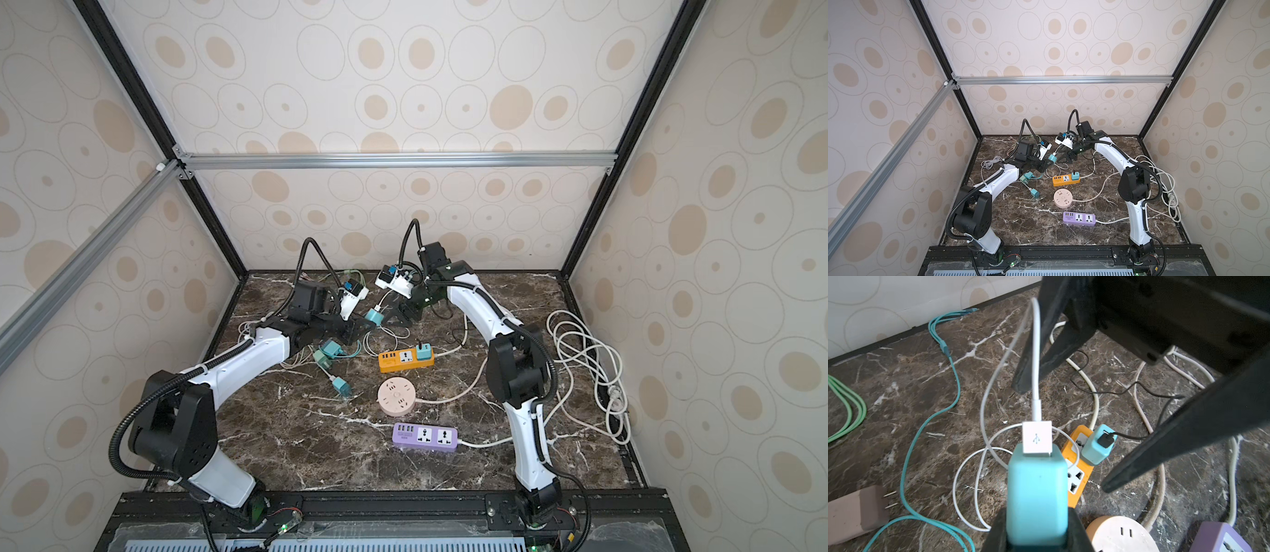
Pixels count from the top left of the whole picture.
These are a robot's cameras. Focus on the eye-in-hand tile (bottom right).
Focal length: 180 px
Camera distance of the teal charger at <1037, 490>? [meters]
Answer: 0.070 meters
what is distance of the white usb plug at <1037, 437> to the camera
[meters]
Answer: 0.077 meters
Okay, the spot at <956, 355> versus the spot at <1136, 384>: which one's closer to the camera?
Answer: the spot at <956, 355>
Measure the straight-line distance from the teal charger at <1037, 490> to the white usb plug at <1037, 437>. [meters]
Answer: 0.020 meters
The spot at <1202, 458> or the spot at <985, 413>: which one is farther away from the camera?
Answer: the spot at <1202, 458>
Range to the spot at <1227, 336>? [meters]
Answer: 0.072 meters
